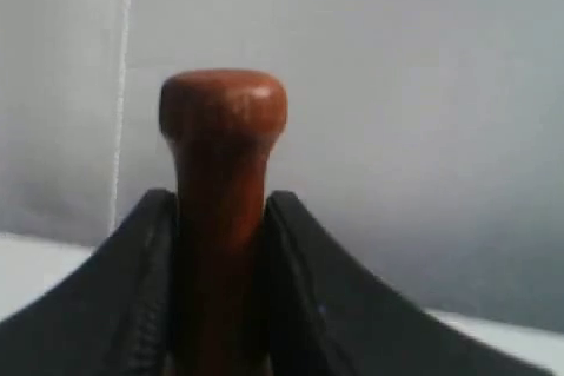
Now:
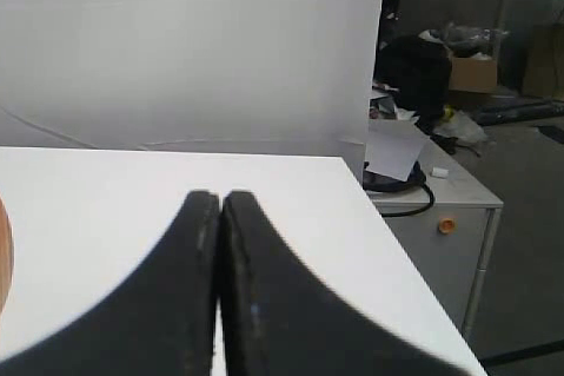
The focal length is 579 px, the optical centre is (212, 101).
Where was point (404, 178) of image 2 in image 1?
out of view
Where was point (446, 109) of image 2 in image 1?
out of view
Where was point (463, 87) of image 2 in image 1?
out of view
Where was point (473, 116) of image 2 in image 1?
out of view
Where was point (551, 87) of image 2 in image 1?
out of view
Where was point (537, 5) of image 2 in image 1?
out of view
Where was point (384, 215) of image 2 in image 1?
out of view
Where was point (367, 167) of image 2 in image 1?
out of view
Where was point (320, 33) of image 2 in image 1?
out of view
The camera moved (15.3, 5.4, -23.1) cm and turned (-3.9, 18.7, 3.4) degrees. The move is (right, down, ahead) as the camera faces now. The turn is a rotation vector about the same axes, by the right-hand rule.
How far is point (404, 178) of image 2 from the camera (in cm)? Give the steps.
Match in image 1: out of view, so can't triangulate
Estimated depth ≈ 104.2 cm
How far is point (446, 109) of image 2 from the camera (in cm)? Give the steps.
Match in image 1: out of view, so can't triangulate
Estimated depth ≈ 329.9 cm
